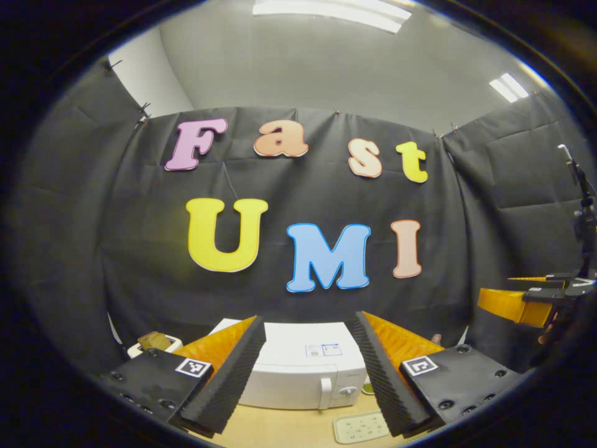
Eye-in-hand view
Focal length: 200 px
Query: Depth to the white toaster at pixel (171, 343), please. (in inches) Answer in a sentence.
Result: Seen from the camera, the white toaster at pixel (171, 343) lies at a depth of 18.7 inches.
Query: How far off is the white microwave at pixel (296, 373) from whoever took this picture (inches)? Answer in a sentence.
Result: The white microwave at pixel (296, 373) has a depth from the camera of 12.6 inches.
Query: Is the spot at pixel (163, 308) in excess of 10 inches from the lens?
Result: yes
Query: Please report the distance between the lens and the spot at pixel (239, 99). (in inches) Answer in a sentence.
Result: The distance from the camera to the spot at pixel (239, 99) is 71.1 inches.
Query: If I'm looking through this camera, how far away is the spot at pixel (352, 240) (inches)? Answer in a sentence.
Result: In this image, the depth of the spot at pixel (352, 240) is roughly 31.5 inches.
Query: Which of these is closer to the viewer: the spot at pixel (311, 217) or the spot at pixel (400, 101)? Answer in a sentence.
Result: Out of the spot at pixel (311, 217) and the spot at pixel (400, 101), closest to the camera is the spot at pixel (311, 217).
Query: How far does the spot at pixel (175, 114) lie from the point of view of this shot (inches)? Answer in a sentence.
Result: The spot at pixel (175, 114) appears at a camera distance of 33.9 inches.
